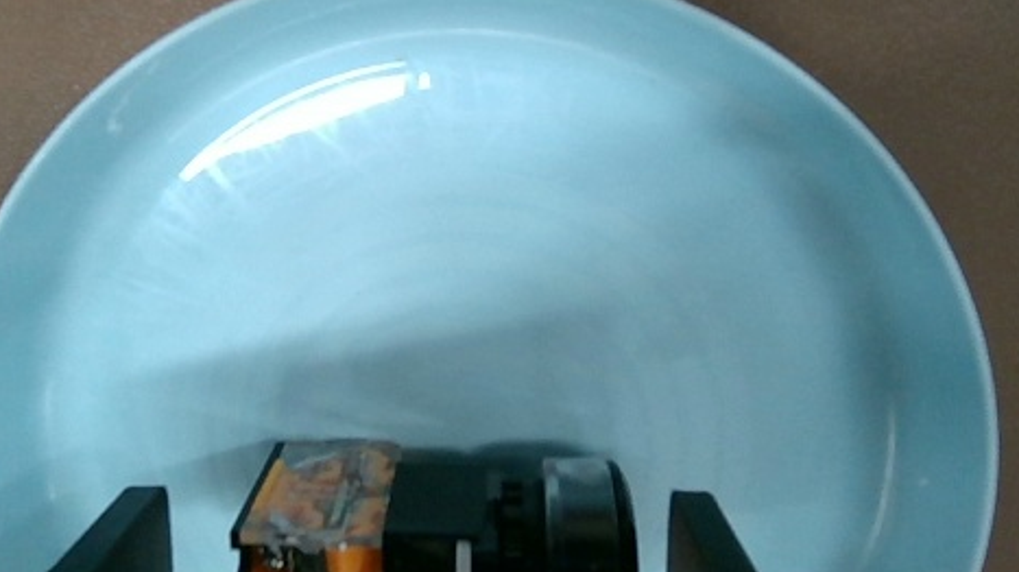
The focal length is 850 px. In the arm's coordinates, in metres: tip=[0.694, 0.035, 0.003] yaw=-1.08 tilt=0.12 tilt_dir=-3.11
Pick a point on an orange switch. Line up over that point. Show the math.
Orange switch: pixel (422, 568)
Spot straight below the gripper: (418, 536)
Gap right in the image ~ 0.004 m
Gap up in the image ~ 0.012 m (as if seen from straight overhead; perspective puts the point's pixel below the landing spot)
Image right, in the arm's axes = (cos(yaw), sin(yaw)) = (cos(-1.08), sin(-1.08)) = (0.471, -0.882)
Image up, in the arm's axes = (-sin(yaw), cos(yaw)) = (0.882, 0.471)
Move = gap right * image right + gap up * image up = 0.004 * (0.471, -0.882) + 0.012 * (0.882, 0.471) = (0.012, 0.002) m
Goal = tip + move = (0.694, 0.035) + (0.012, 0.002) = (0.706, 0.037) m
Distance to move = sqrt(0.012**2 + 0.002**2) = 0.012 m
Lined up before moving (within 0.02 m)? 0.012 < 0.02, so yes
